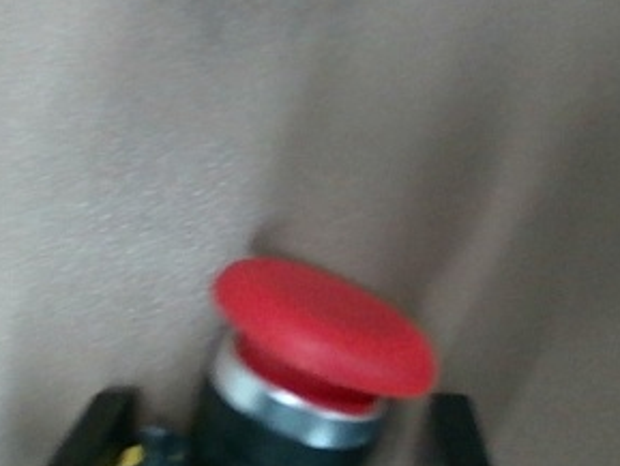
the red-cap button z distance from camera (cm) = 13.1
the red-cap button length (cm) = 3.9
